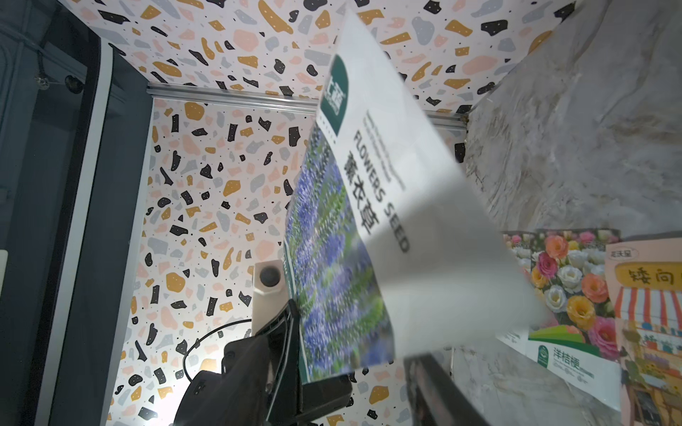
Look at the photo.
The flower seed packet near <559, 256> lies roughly 15.0 inches from the fingertips.
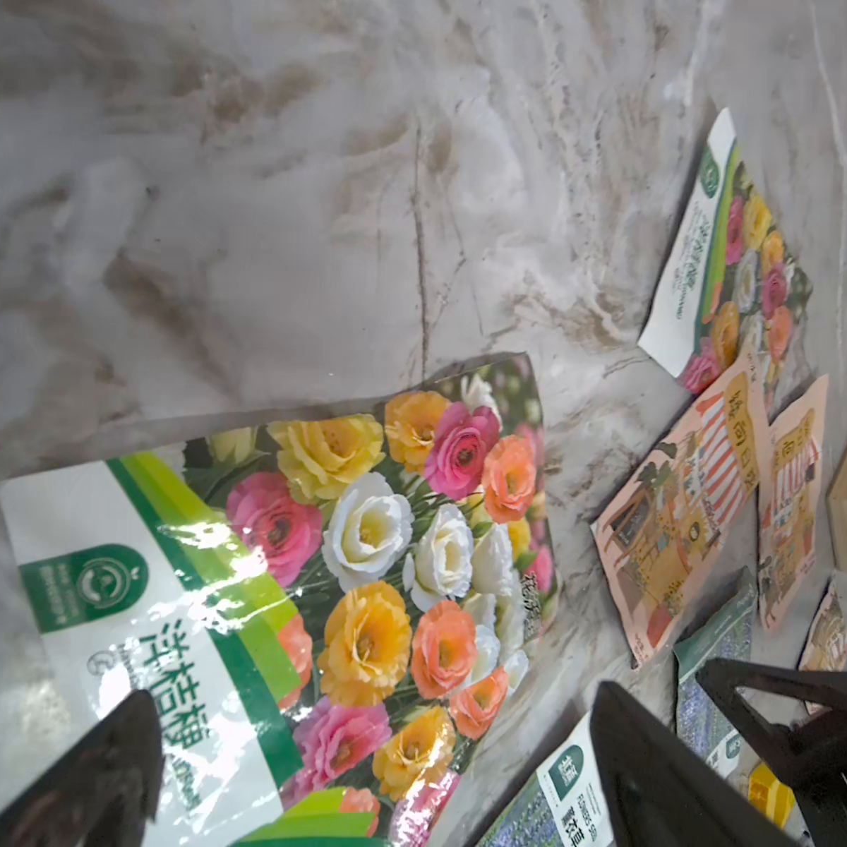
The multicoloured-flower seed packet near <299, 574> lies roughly 2.2 inches from the fingertips.
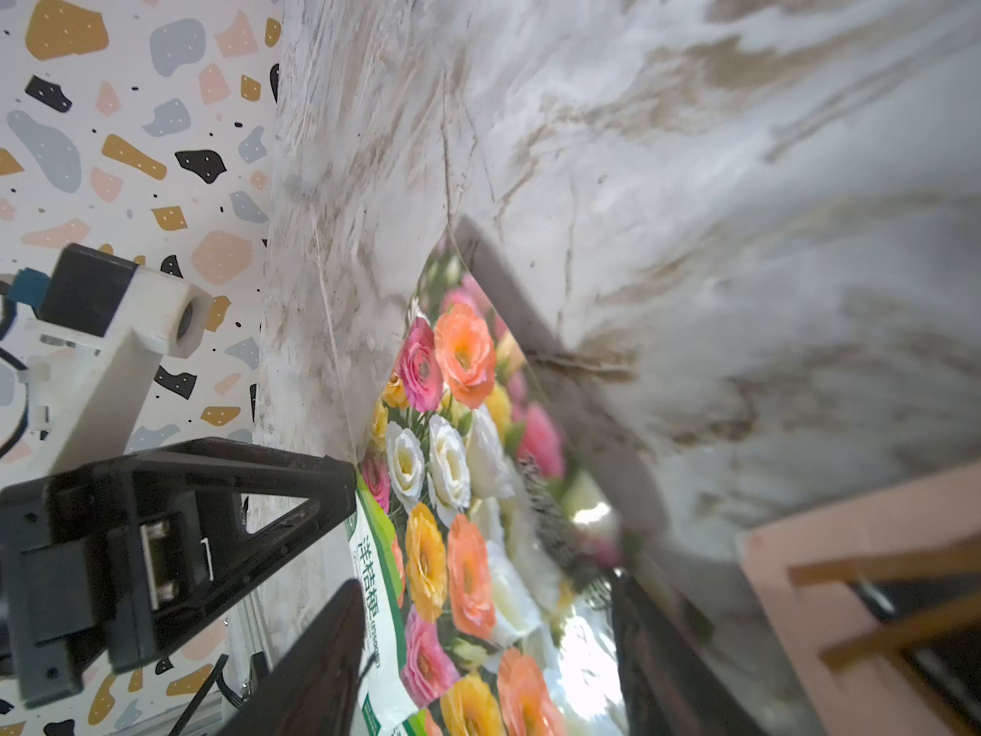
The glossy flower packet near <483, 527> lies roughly 1.1 inches from the fingertips.
